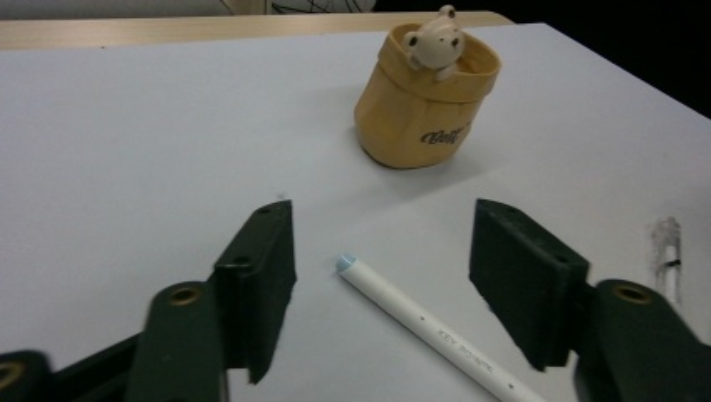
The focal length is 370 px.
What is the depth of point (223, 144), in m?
0.24
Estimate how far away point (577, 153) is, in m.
0.33
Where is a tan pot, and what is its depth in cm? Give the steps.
Location: (416, 111)
Edge pixels: (371, 75), (471, 119)
Span in pixels = sqrt((471 - 371)^2 + (119 - 75)^2) = 109 px
True span ≈ 7.3 cm
Depth = focal length * true span / span in pixels = 370 * 7.3 / 109 = 24.8 cm
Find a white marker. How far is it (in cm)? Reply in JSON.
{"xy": [465, 355], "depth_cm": 16.8}
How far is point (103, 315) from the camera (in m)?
0.16
